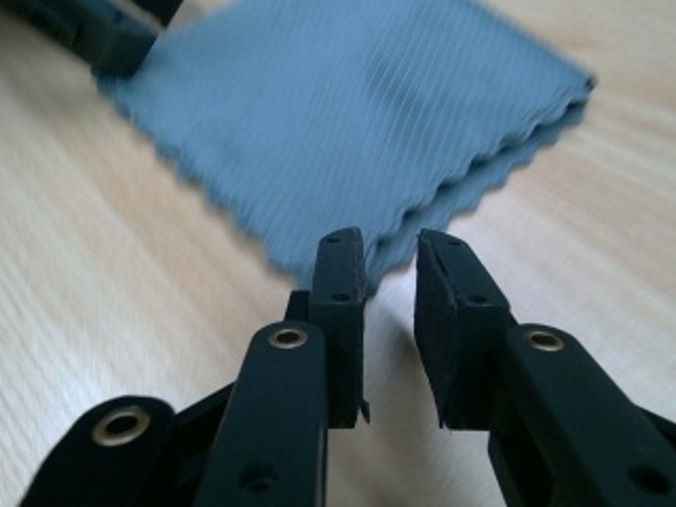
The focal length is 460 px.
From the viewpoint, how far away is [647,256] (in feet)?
0.410

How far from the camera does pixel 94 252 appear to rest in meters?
0.129

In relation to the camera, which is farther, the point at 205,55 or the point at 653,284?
the point at 205,55

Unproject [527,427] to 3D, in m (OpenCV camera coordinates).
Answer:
(0.025, 0.023, 0.060)

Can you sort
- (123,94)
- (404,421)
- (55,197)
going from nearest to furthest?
(404,421) → (55,197) → (123,94)

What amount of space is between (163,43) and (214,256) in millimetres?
99

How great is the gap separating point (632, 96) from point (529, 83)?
0.037 meters

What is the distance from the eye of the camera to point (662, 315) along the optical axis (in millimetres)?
116

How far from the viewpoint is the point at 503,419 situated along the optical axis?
0.066 metres

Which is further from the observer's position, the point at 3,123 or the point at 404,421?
the point at 3,123

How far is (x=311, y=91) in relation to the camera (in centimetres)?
15.9

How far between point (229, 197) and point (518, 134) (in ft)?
0.310

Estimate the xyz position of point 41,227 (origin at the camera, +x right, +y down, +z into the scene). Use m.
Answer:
(-0.085, -0.008, 0.134)

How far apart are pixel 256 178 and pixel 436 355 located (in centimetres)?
8.3

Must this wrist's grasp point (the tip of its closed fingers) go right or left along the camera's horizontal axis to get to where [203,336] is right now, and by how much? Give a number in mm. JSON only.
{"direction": "left", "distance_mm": 46}

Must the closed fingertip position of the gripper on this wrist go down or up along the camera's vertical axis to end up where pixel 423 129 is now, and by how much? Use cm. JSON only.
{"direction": "up", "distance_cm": 4.7}

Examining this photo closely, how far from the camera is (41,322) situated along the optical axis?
4.68 inches

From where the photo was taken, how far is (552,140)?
14.8 centimetres

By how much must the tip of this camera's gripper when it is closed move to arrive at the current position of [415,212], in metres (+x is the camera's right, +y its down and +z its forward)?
(0.009, -0.018, 0.013)

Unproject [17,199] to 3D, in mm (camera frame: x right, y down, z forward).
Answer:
(-96, -16, 140)

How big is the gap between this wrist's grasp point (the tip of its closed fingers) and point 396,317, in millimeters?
11

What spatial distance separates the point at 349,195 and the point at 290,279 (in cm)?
2.8

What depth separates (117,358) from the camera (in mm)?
113

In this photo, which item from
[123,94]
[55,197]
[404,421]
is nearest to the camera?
[404,421]

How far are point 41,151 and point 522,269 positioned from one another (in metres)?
0.153

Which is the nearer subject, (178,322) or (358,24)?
(178,322)

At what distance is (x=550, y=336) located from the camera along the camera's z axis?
66mm
